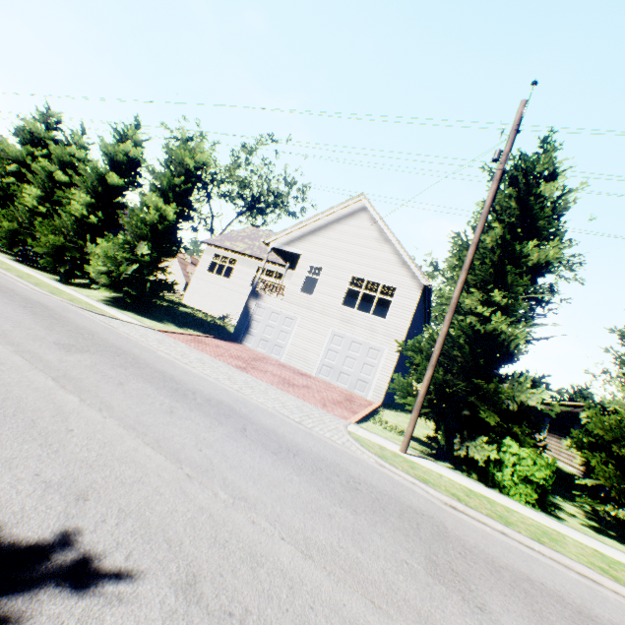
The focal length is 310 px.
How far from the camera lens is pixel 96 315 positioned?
12.4 m

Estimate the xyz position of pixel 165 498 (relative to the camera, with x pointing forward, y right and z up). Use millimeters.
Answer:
(3160, -1471, -1868)

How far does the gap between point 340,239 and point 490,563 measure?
17.0 meters

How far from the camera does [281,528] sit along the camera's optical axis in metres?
3.42

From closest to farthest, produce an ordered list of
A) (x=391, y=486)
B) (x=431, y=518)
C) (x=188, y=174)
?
1. (x=431, y=518)
2. (x=391, y=486)
3. (x=188, y=174)

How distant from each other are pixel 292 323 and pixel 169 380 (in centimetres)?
1210

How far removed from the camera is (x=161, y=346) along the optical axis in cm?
1103

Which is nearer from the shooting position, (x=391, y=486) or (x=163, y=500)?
(x=163, y=500)

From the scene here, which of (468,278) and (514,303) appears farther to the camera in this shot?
(468,278)

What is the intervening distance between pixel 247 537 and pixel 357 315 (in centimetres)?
1537

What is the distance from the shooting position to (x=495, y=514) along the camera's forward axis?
673cm

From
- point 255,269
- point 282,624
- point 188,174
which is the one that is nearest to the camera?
point 282,624

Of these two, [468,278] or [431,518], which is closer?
[431,518]

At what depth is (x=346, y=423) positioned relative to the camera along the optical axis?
1022 centimetres

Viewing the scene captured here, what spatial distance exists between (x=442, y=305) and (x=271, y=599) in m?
10.0

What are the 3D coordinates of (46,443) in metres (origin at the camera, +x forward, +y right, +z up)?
(3.29, -2.78, -1.37)

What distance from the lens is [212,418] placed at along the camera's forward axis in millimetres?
5941

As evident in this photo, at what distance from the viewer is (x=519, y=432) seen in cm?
937

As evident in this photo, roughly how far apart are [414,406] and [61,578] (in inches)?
343

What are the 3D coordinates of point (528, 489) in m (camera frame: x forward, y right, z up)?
(8.69, 5.94, -4.88)

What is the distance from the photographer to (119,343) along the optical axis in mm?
9180

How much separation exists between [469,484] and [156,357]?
31.0 feet

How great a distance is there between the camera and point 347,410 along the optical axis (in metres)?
12.7
